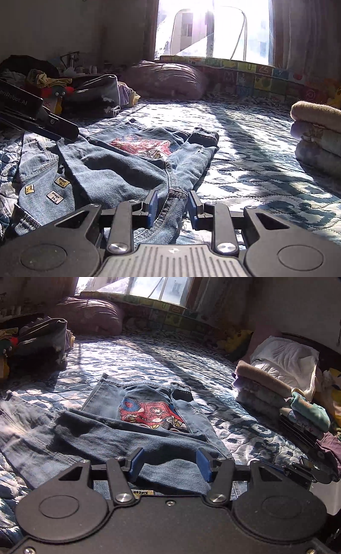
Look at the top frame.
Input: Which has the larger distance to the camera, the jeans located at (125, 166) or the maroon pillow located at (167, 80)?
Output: the maroon pillow
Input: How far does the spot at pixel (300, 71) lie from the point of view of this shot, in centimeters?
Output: 133.7 centimeters
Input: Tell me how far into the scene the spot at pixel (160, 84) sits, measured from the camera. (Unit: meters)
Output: 1.368 meters
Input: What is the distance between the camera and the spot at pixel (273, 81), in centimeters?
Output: 151.2 centimeters
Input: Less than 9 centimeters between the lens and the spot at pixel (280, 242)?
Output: yep
